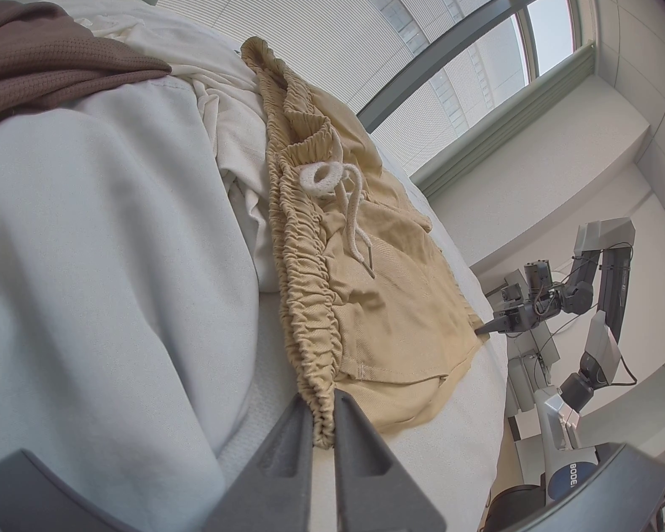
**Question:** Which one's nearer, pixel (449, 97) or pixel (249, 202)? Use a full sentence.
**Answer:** Of pixel (249, 202) and pixel (449, 97), the one nearer the lens is pixel (249, 202).

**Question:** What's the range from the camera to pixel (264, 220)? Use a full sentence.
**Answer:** Pixel (264, 220) has a depth from the camera of 4.0 inches.

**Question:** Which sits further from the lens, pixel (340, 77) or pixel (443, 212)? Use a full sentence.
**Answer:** Out of pixel (443, 212) and pixel (340, 77), the one further from the camera is pixel (443, 212).

